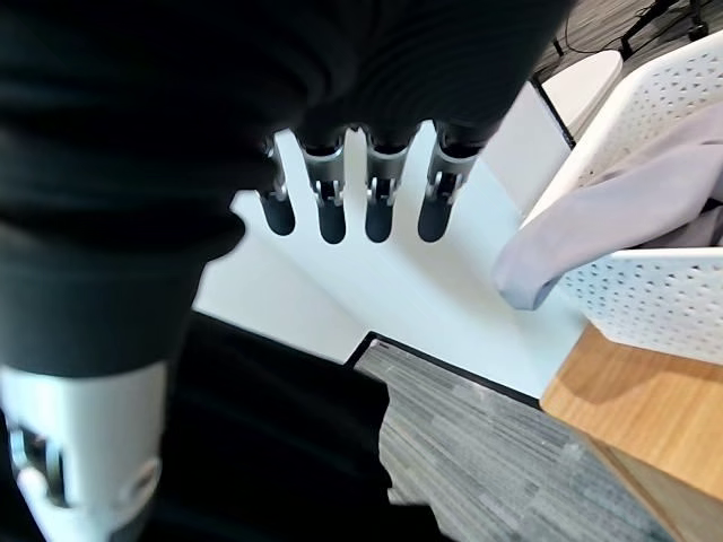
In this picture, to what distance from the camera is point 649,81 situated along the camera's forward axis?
0.343 m

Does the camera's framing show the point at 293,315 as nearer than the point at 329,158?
No

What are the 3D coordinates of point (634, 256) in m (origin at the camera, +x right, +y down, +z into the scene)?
(0.201, -0.022, 0.249)

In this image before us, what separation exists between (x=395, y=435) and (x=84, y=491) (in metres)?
1.122

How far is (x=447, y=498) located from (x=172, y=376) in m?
0.964

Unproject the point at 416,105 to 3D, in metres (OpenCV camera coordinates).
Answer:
(0.015, -0.038, 0.075)

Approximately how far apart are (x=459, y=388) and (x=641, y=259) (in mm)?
857

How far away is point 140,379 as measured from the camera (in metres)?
0.063

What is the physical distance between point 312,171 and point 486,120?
7.9 cm

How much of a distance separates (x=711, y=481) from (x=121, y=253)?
0.386m

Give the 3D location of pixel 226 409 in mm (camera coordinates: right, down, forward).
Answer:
(-43, 44, 129)

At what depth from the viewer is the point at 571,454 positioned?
0.734 metres

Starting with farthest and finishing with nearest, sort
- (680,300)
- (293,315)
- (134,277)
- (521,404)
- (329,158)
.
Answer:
(293,315) > (521,404) > (680,300) > (329,158) > (134,277)

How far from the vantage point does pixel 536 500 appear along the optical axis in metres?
0.727

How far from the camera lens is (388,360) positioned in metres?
1.371

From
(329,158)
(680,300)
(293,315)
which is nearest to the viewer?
(329,158)

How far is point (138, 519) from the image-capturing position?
3.03 inches

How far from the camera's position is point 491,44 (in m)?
0.063

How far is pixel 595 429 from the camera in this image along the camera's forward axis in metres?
0.334

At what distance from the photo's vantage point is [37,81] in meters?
0.039

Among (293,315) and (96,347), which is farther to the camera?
(293,315)

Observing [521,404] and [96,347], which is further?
[521,404]

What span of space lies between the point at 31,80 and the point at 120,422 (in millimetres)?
53
